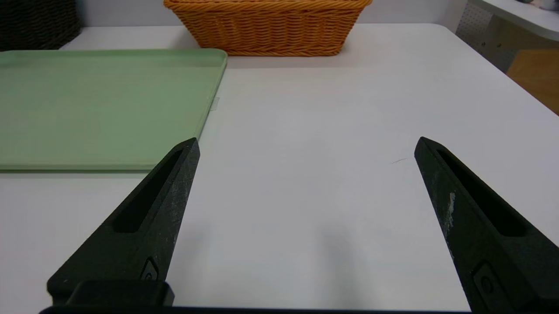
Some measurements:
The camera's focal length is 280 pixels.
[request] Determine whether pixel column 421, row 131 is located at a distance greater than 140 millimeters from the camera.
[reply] yep
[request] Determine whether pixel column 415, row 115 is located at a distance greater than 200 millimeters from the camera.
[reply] yep
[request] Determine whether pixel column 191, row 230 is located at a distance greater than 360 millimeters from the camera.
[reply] nope
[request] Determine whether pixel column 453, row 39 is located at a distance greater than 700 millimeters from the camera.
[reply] nope
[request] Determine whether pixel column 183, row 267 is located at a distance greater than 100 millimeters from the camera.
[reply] yep
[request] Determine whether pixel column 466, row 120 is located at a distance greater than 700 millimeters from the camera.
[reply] nope
